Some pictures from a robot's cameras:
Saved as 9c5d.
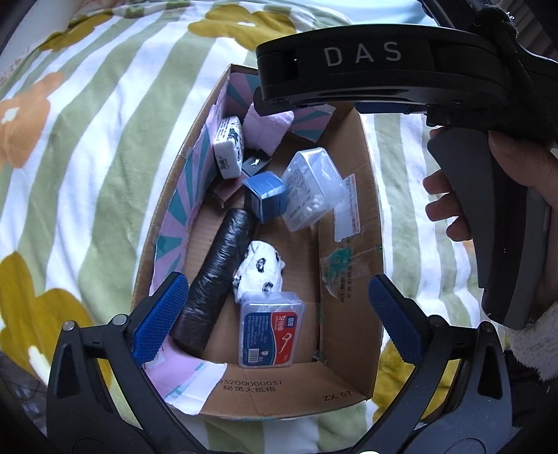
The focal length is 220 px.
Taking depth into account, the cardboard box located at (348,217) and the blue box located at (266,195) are 0.082m apart.
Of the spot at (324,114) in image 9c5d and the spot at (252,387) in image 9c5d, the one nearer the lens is the spot at (252,387) in image 9c5d.
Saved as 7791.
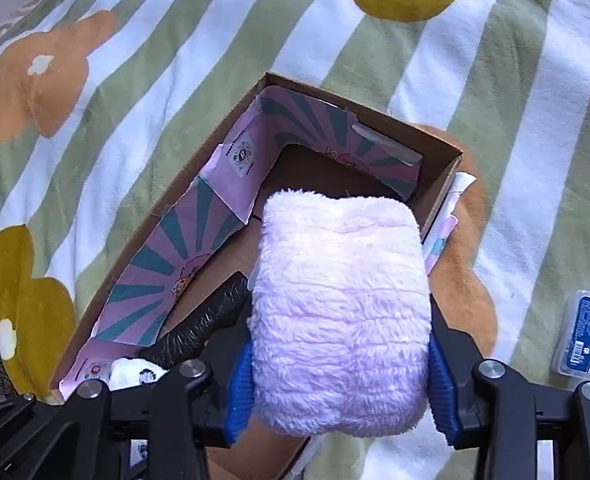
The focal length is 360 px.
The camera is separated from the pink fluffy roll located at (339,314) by 0.094m.
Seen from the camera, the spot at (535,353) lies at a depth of 0.244m.
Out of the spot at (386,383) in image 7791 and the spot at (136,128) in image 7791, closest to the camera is the spot at (386,383) in image 7791.
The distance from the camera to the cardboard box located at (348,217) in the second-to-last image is 0.200m.
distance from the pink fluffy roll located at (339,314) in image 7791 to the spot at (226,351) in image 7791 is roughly 0.032m
